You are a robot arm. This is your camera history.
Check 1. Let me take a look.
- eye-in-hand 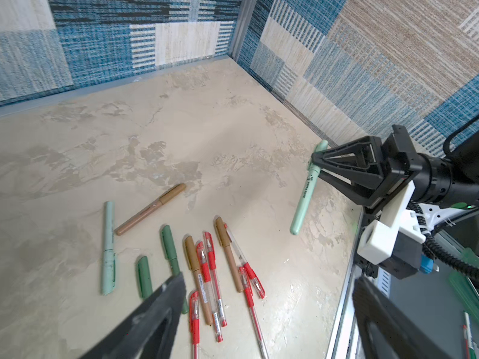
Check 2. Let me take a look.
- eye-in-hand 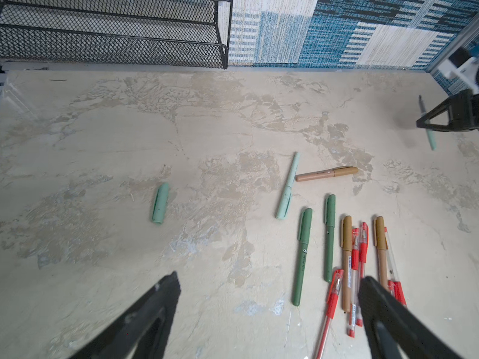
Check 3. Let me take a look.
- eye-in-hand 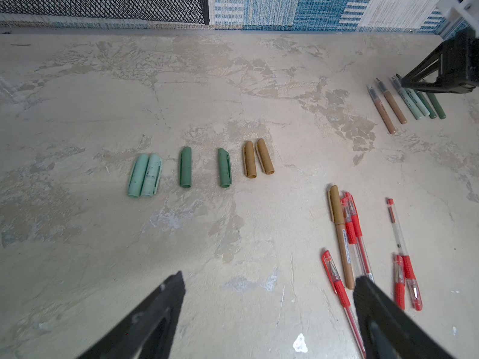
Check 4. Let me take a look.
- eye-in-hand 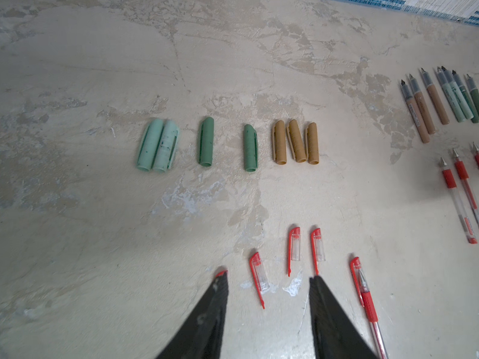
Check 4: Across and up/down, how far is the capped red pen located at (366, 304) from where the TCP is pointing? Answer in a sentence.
The in-plane displacement between the gripper axis and the capped red pen located at (366, 304) amounts to 11.7 cm to the right and 14.9 cm down.
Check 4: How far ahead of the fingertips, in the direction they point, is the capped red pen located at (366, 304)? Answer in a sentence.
Looking down the gripper's axis, the fingertips are behind the capped red pen located at (366, 304) by 8.5 cm.
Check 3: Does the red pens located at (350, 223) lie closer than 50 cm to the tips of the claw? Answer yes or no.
Yes
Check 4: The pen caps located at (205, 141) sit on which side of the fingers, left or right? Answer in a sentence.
The lateral correction needed for the pen caps located at (205, 141) is to the left.
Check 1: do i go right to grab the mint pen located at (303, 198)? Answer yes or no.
Yes
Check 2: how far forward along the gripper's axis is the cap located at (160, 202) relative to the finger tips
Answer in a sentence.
Counting only the direction the gripper points, the cap located at (160, 202) is ahead of the jaw tips by 18.7 cm.
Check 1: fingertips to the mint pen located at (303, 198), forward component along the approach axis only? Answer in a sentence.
Measured along the approach axis, the fingertips are short of the mint pen located at (303, 198) by 13.7 cm.
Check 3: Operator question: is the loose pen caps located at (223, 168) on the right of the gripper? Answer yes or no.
No
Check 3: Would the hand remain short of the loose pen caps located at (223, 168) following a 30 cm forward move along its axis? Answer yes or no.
No
